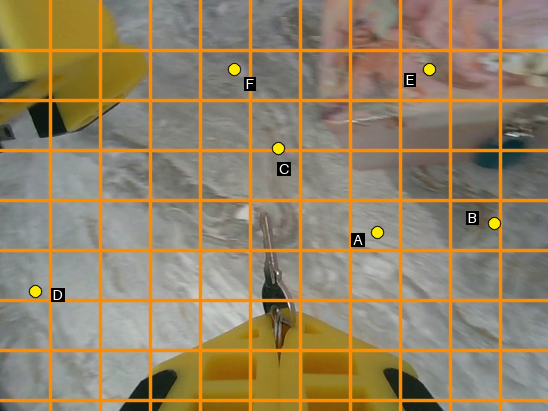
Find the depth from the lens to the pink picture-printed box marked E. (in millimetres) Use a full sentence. Measured from the camera, the pink picture-printed box marked E is 206 mm away.
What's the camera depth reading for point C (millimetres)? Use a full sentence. In camera coordinates, point C has a depth of 336 mm.
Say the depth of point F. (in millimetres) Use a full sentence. Looking through the camera, point F is about 394 mm away.
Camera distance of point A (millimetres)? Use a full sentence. Point A sits 273 mm from the camera.
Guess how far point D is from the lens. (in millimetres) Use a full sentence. Seen from the camera, point D lies at a depth of 417 mm.
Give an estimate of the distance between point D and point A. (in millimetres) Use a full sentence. The distance from point D to point A is 421 mm.
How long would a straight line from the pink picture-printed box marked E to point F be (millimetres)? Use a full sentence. The distance from the pink picture-printed box marked E to point F is 249 mm.
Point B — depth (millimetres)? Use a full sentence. Point B has a depth from the camera of 242 mm.
